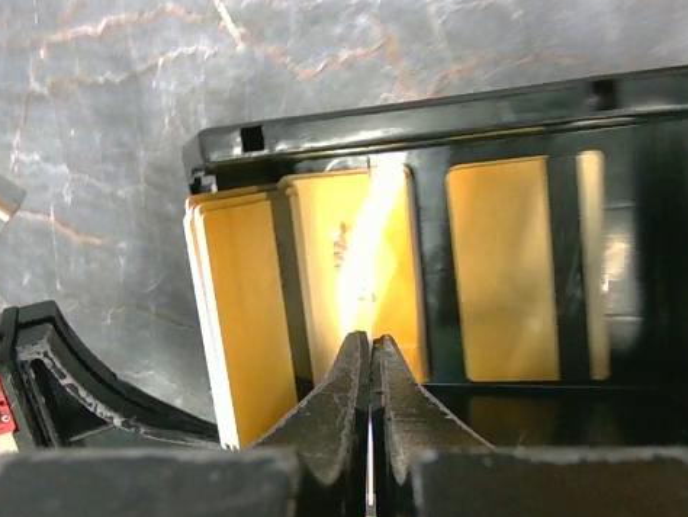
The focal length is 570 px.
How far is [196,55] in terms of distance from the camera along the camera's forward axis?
24.5cm

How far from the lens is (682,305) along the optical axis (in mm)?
182

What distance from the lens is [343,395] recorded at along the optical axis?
10.0 cm

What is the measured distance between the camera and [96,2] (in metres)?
0.255

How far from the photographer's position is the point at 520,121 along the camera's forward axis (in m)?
0.139

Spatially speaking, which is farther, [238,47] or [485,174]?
[238,47]

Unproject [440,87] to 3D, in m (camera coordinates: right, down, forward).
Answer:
(0.036, -0.064, 0.214)

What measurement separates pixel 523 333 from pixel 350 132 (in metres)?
0.111

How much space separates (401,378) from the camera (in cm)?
11.0

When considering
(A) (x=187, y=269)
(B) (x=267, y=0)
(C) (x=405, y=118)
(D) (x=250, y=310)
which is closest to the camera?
(C) (x=405, y=118)

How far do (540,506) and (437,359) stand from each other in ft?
0.667

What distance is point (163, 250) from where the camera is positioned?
271 mm

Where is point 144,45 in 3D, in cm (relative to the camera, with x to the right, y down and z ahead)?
(-8.5, -9.1, 25.2)

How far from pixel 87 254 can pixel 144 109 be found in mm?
79

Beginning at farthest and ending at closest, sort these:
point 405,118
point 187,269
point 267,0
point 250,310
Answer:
point 187,269 > point 267,0 > point 250,310 > point 405,118

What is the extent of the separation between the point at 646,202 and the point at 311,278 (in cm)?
13.0

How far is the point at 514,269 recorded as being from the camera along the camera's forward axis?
212 millimetres

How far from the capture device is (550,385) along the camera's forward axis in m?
0.217

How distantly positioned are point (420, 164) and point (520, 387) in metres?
0.096

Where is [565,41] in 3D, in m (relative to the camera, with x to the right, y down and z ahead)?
(0.077, -0.076, 0.196)

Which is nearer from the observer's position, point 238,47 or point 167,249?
point 238,47

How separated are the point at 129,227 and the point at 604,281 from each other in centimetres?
21.0

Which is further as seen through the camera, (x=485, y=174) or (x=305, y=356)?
(x=305, y=356)
